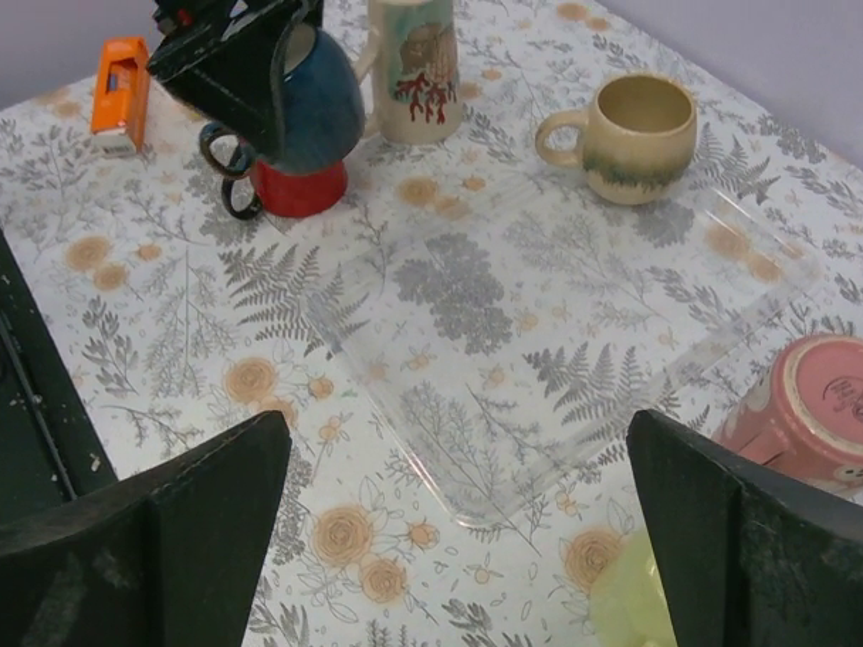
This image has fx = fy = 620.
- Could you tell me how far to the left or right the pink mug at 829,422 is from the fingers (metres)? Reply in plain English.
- Measured sideways from the fingers, the position of the pink mug at 829,422 is 0.201 meters right.
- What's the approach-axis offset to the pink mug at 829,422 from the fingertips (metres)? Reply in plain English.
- The approach depth from the fingertips to the pink mug at 829,422 is about 0.100 meters.
